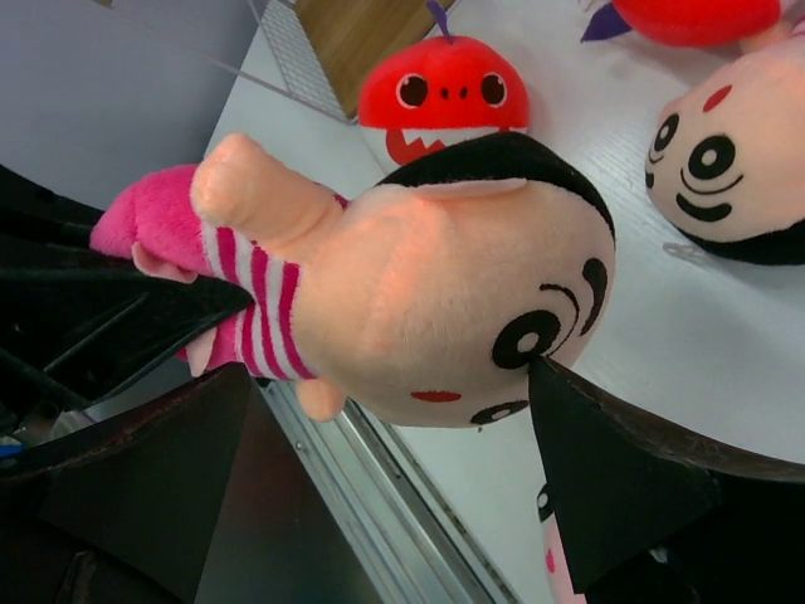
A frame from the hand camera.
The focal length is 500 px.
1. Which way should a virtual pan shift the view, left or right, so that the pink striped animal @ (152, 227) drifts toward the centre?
left
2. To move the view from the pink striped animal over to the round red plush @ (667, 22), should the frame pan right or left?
right
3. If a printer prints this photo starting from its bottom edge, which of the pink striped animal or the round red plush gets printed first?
the pink striped animal
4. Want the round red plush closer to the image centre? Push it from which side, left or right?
right
